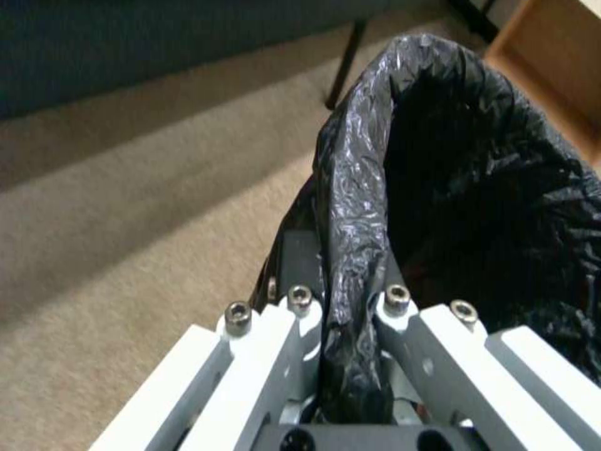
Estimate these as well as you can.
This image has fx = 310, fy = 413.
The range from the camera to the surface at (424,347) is 81mm.
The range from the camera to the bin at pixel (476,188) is 203mm.
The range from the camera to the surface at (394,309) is 91mm.
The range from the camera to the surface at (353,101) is 133mm.
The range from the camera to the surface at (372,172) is 121mm.
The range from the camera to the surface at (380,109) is 138mm.
